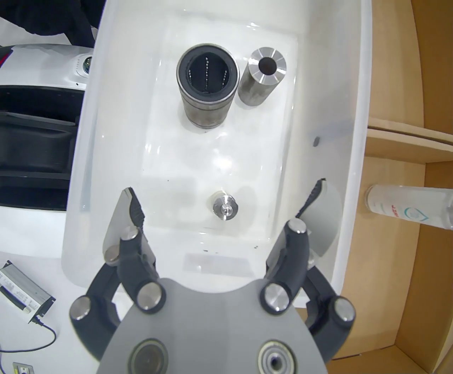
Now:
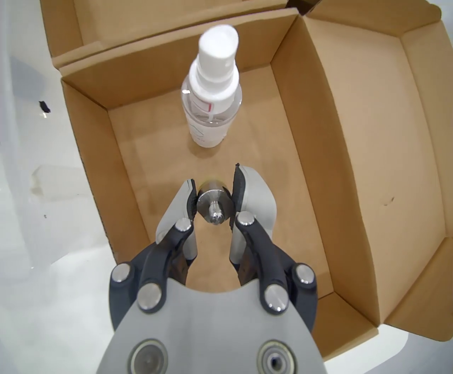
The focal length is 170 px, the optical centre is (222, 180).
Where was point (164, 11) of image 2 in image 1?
[378, 87]
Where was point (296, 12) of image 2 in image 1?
out of view
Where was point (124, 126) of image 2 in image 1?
hidden
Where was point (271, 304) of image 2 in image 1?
on the gripper
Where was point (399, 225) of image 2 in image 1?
out of view
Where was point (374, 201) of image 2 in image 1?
out of view
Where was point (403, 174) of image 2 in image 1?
out of view
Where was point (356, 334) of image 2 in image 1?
out of view
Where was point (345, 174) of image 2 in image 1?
out of view
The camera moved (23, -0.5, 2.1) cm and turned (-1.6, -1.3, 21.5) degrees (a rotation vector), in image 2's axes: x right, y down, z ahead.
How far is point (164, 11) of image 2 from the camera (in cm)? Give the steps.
Match in image 1: (378, 87)
Lens distortion: too large to triangulate
Depth by eye ≈ 19.0 cm
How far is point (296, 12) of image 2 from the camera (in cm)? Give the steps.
Match in image 1: out of view, so can't triangulate
Depth by eye ≈ 13.6 cm
